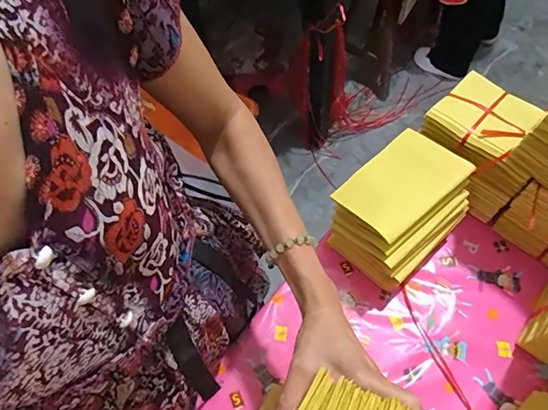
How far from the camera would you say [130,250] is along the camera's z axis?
27.6cm

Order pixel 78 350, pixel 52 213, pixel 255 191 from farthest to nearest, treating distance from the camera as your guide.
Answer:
pixel 255 191
pixel 78 350
pixel 52 213

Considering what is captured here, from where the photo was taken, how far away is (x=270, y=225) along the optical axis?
0.41 m

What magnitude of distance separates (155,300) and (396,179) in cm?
35.7

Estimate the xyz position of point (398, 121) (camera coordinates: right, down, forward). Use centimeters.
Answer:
(48.8, -32.7, 162.0)

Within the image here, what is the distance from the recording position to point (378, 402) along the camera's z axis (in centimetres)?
31.4

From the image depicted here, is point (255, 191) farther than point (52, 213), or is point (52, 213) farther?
point (255, 191)

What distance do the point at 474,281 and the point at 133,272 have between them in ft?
1.71

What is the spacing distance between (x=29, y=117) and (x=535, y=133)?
52.1 centimetres

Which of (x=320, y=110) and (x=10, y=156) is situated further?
(x=320, y=110)

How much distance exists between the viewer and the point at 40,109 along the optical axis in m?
0.21

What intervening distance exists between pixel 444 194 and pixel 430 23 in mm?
1465

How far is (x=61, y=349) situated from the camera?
268 millimetres

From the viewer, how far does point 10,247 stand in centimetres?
21.6

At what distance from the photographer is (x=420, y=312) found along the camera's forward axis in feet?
1.98

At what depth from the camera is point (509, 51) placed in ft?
5.80

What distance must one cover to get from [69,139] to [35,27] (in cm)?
5.6

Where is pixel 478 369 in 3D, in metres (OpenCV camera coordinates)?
(0.281, 0.226, 0.571)

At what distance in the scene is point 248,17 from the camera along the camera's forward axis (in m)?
1.66

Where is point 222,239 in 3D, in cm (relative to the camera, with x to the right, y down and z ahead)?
(-6.1, 4.1, 49.4)

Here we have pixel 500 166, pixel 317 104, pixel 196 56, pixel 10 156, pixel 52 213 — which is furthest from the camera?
pixel 317 104

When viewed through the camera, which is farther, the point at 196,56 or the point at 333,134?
the point at 333,134

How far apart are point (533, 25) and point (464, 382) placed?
181.7 centimetres
